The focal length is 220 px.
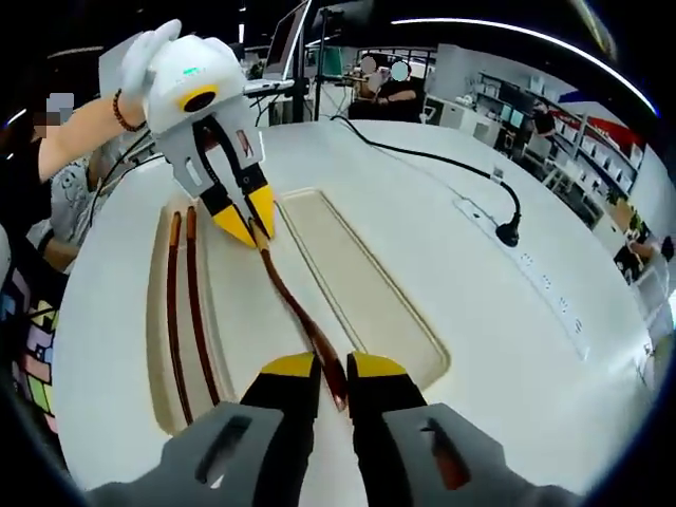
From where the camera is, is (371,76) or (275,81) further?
(371,76)

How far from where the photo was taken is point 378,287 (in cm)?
17.4

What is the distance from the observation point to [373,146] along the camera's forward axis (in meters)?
0.41

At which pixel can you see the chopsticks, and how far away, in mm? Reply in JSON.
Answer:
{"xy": [196, 306], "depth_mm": 146}

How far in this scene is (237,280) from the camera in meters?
0.17

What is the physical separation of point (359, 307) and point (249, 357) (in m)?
0.09

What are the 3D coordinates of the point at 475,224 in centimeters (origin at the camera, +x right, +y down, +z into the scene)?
(18.4, -3.8, 24.9)

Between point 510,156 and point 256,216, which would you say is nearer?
point 256,216

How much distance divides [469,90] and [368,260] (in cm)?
515.5

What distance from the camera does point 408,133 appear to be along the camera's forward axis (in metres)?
0.52

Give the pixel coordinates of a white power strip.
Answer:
(555, 306)

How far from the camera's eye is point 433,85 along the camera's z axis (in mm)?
3494

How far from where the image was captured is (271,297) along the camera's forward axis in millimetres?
162

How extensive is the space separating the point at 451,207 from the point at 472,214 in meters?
0.03

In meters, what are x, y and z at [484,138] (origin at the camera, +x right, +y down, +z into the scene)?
(2.253, -1.733, 2.491)

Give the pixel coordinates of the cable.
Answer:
[507,227]

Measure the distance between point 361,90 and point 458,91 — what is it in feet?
10.54

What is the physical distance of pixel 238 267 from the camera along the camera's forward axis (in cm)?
17.8

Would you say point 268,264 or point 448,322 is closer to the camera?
point 448,322

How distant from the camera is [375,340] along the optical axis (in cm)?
14.3
